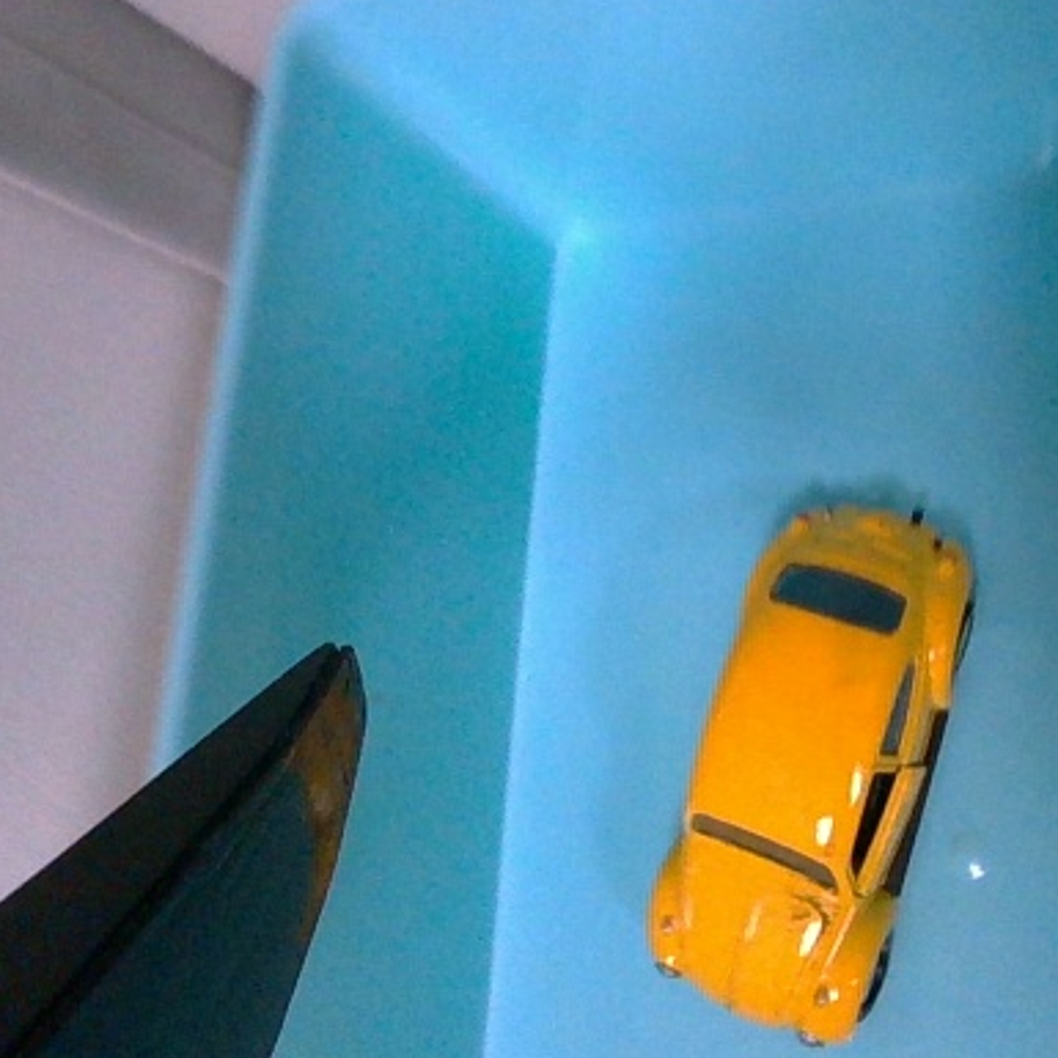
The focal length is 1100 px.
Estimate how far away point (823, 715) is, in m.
0.207
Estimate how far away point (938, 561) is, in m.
0.226
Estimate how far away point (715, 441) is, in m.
0.269
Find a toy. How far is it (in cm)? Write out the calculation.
Location: (779, 886)
Endpoints: (748, 1017), (874, 513)
Apparent span = √((874 - 748)² + (1017 - 513)²) = 520 px
Actual span ≈ 10.2 cm
Depth = focal length · actual span / apparent span = 1100 · 10.2 / 520 = 21.6 cm
